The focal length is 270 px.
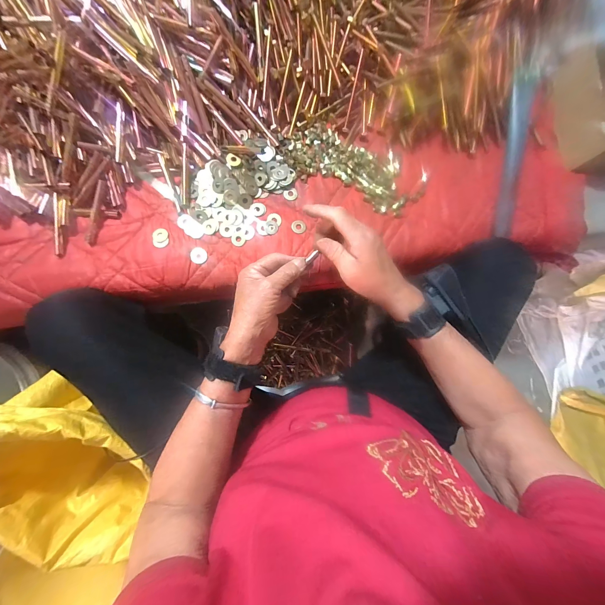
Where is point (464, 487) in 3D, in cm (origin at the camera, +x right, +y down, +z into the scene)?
(14.6, 16.6, 24.1)

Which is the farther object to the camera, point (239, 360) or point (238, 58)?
point (238, 58)

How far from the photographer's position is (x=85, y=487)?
1.742 feet

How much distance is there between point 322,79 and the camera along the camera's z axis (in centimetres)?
42.3

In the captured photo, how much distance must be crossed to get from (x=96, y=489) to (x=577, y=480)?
0.730 m

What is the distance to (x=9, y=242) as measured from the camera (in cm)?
37.7

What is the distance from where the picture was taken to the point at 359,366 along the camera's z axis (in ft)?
2.784

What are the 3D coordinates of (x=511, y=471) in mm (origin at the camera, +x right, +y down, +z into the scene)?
(200, 162, 257)

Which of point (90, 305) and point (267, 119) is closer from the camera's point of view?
point (90, 305)

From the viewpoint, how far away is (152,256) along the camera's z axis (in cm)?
39.0

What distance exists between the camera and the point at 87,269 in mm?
381

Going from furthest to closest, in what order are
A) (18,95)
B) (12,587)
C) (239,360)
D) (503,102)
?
(12,587)
(503,102)
(18,95)
(239,360)

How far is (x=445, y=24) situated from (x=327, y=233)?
41.1 centimetres

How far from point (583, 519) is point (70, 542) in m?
0.708

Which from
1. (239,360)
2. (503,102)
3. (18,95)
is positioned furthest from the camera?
(503,102)

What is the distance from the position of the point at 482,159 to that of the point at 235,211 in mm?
438

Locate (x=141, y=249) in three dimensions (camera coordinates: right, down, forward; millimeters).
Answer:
(-236, -78, 392)

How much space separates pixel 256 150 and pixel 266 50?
14.3 centimetres

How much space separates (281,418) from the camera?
364 millimetres

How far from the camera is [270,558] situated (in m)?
0.187

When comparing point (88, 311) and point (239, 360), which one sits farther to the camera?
point (88, 311)

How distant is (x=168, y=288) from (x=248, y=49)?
0.378m

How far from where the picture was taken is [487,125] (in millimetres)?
452
